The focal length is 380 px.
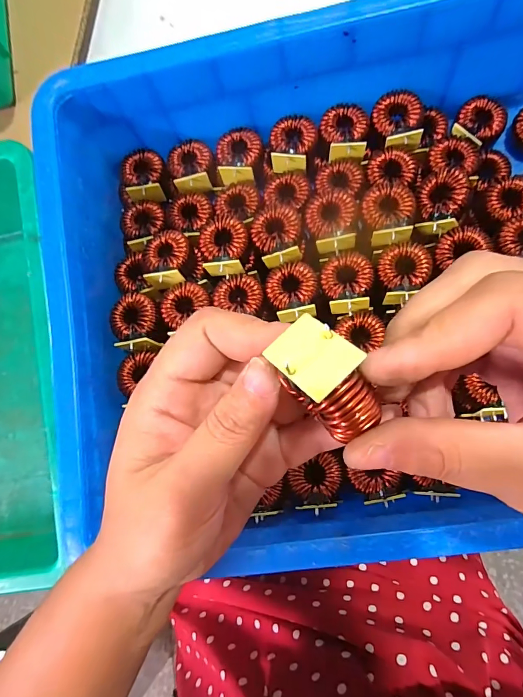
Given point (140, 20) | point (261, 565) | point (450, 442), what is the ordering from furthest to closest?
point (140, 20), point (261, 565), point (450, 442)

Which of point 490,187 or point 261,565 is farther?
point 490,187

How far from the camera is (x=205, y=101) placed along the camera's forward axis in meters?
0.294

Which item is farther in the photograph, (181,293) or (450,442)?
(181,293)

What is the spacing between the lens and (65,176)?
0.277 m

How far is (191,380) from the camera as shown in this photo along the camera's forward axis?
0.141 m

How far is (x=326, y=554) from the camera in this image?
192 millimetres

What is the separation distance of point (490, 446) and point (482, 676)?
0.301m

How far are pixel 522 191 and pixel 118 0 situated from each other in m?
0.401

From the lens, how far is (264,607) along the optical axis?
0.345 metres

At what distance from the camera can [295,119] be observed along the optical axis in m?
0.303

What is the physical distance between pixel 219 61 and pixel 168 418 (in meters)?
0.243

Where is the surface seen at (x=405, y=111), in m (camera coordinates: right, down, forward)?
(0.107, -0.170, 0.287)

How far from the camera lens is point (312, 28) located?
0.252 meters

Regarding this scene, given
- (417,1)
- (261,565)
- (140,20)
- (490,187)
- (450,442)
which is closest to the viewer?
(450,442)

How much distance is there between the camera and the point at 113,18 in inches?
15.61

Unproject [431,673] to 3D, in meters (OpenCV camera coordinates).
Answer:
(0.131, 0.251, 0.256)

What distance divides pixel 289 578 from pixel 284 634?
0.065 metres

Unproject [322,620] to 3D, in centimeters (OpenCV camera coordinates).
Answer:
(5.5, 24.4, 31.0)

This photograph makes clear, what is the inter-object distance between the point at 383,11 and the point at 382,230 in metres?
0.125

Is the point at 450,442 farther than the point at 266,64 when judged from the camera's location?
No

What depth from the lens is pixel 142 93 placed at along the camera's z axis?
28.6 centimetres

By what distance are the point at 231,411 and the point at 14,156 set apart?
255mm
